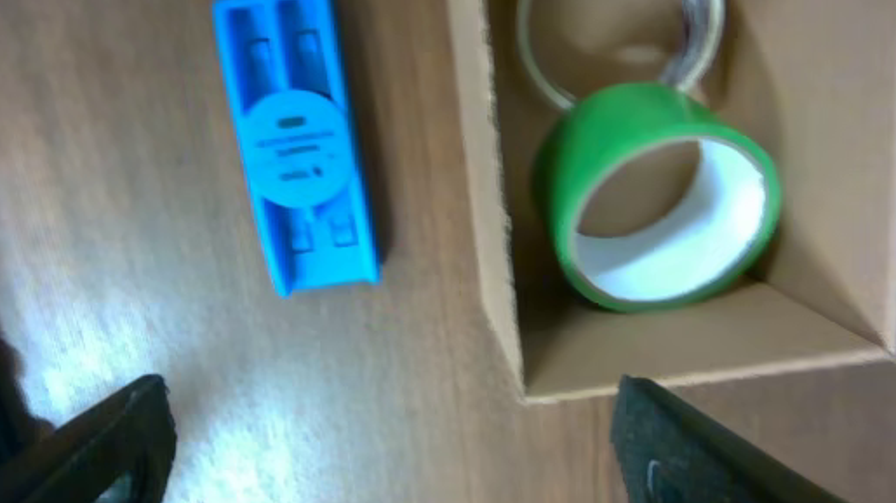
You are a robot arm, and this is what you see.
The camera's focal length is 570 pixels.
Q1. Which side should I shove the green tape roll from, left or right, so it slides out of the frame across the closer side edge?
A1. Left.

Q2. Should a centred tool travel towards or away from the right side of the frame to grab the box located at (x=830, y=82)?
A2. Towards.

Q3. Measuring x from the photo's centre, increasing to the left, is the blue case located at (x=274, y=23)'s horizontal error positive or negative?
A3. Positive.

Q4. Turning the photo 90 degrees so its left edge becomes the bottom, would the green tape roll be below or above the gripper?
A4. Above.

